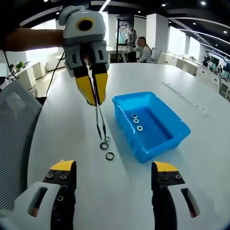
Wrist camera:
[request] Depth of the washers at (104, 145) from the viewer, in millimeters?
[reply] Approximately 206 mm.
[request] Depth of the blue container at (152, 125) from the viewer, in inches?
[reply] About 10 in.
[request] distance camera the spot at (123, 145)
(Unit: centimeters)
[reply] The spot at (123, 145) sits about 21 cm away.
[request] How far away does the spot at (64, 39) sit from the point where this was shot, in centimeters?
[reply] 12 cm from the camera.
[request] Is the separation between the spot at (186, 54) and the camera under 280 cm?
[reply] No
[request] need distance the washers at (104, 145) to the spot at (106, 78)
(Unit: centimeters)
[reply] About 13 cm.
